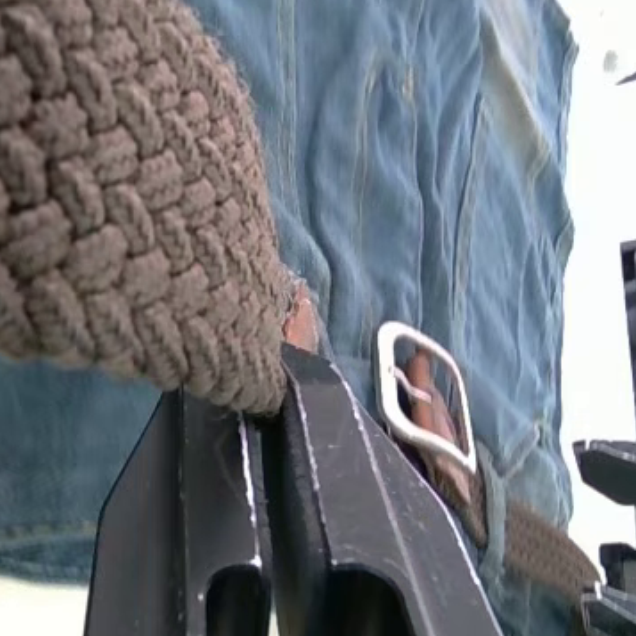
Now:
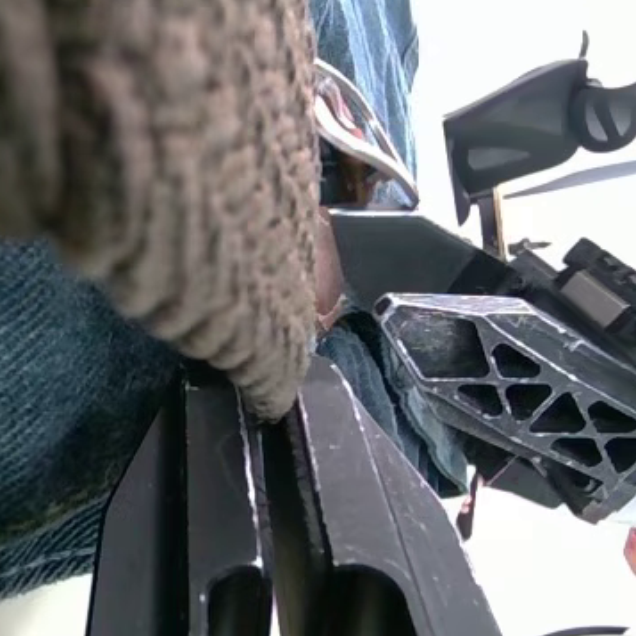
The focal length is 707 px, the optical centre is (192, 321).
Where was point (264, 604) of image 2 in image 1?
on the gripper
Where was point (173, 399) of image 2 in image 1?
on the gripper
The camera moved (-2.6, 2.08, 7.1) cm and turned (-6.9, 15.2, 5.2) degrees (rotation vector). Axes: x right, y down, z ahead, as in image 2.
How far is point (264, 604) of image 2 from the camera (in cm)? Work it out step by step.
In image 1: it moves with the camera, so can't triangulate
Depth ≈ 6.0 cm
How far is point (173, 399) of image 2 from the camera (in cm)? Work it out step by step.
In image 1: it moves with the camera, so can't triangulate
Depth ≈ 8.1 cm
